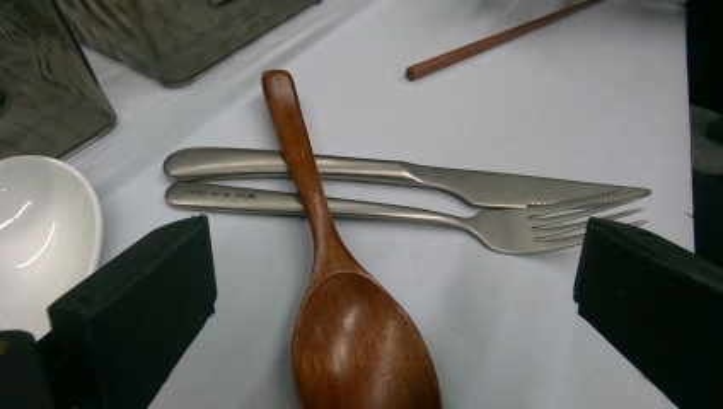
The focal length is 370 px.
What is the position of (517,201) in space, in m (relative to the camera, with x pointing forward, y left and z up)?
(0.170, -0.072, 0.001)

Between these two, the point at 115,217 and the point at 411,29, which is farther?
the point at 411,29

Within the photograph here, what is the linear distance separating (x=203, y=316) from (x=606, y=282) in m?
0.084

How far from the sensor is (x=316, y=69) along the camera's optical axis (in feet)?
0.739

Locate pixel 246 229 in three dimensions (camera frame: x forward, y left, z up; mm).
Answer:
(150, 47, -10)

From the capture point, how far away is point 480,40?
0.269 metres

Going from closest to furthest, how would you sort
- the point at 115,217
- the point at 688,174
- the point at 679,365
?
the point at 679,365 → the point at 115,217 → the point at 688,174

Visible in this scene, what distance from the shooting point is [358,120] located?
0.200 m

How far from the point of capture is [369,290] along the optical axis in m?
0.125

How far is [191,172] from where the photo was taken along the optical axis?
0.161m

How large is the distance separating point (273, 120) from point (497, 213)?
0.111 meters

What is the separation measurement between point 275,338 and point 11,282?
8.7 cm

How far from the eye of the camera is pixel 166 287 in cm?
6.5

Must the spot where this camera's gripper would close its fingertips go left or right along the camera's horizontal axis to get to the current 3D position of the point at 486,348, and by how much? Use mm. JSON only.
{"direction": "right", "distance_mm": 34}

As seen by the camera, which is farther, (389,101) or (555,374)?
(389,101)

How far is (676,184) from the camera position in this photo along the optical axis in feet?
0.628

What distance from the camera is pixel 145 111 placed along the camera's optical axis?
0.619 ft

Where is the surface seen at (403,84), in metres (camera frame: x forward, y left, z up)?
(0.224, -0.025, 0.073)

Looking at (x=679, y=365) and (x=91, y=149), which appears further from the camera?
(x=91, y=149)

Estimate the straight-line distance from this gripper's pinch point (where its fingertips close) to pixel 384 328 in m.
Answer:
0.032

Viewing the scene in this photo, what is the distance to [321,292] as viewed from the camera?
0.400 ft

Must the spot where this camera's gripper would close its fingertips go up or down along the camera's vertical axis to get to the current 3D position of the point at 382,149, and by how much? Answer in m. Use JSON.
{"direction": "up", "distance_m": 0.035}

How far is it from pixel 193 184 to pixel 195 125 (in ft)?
0.144

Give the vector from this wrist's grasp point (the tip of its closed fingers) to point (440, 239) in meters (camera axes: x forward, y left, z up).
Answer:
(0.042, -0.024, -0.007)

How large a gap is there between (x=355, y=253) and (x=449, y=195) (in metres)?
0.054

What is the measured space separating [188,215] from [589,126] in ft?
0.722

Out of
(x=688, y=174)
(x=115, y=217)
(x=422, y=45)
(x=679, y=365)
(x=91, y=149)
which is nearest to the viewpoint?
(x=679, y=365)
